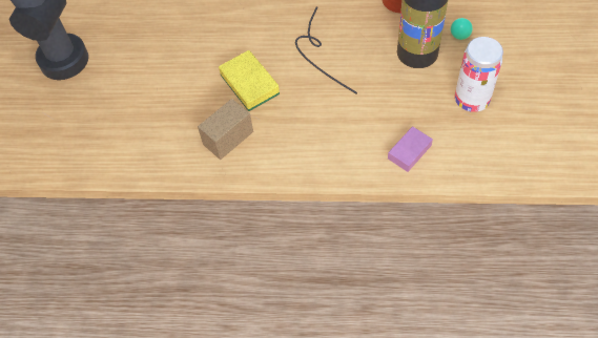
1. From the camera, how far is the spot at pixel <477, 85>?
1.15 metres
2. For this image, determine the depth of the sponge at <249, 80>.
1.25 metres
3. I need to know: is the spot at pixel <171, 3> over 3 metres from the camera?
No
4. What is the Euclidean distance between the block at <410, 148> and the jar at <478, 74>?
0.16 metres
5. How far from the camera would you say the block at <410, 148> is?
1.17 metres
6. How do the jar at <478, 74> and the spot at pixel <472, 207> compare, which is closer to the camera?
The jar at <478, 74>
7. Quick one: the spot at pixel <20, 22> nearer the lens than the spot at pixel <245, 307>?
Yes
